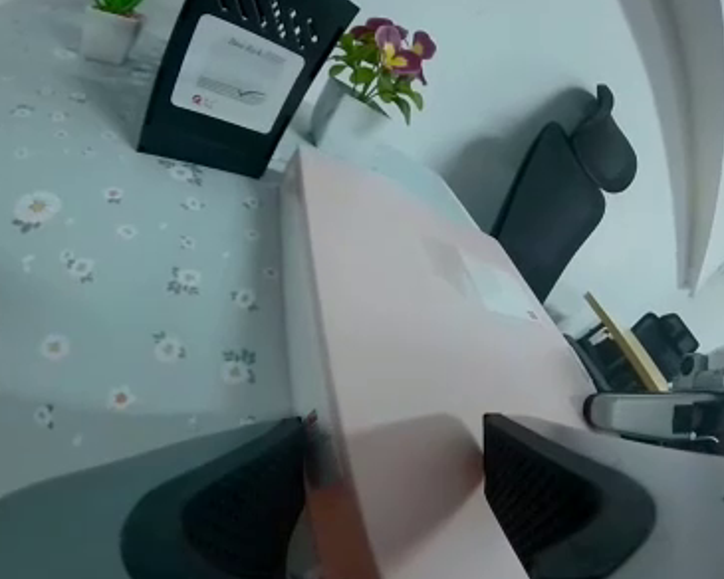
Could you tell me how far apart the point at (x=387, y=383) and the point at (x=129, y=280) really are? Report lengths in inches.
4.5 inches.

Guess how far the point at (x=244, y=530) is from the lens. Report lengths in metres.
0.060 metres.

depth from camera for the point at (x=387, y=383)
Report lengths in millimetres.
102 millimetres.

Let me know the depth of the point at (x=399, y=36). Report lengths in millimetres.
237 millimetres.

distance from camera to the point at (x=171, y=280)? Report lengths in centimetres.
12.5 centimetres.

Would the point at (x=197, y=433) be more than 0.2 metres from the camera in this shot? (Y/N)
N.

